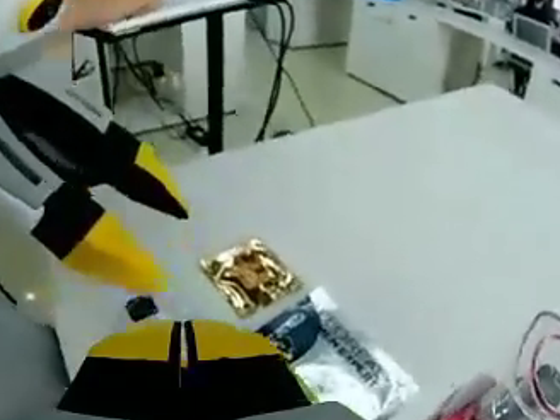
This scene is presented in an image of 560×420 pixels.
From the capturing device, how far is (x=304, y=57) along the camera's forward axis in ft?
10.728

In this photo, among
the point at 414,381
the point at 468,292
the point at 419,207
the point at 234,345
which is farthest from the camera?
the point at 419,207

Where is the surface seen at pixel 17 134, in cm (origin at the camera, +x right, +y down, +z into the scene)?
(-11.0, -3.0, 12.1)

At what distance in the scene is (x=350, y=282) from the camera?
308 millimetres

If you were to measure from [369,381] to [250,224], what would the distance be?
0.185 metres

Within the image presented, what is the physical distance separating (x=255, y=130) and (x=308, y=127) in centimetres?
33.6

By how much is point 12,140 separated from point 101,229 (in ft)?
0.178

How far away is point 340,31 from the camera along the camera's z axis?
3469mm

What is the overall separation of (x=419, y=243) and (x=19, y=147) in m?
0.350

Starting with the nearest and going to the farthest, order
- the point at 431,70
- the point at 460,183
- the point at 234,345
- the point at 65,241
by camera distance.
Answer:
the point at 234,345, the point at 65,241, the point at 460,183, the point at 431,70

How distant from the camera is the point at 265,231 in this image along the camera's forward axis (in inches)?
13.49

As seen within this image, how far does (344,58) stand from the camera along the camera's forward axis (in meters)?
3.382

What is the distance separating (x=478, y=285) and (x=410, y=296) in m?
0.085

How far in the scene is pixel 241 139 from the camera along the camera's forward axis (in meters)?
1.958

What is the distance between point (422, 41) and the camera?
2.323 m

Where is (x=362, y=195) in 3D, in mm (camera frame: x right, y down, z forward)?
(95, -14, 405)

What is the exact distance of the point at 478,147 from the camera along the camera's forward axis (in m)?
0.550

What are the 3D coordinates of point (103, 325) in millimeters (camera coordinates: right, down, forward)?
(-125, 90, 236)

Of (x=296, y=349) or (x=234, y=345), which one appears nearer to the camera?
(x=234, y=345)

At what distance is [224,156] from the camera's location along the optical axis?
0.433 meters

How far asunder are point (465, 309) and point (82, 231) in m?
0.313

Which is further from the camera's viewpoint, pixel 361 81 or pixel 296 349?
pixel 361 81

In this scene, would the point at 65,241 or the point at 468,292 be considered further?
the point at 468,292
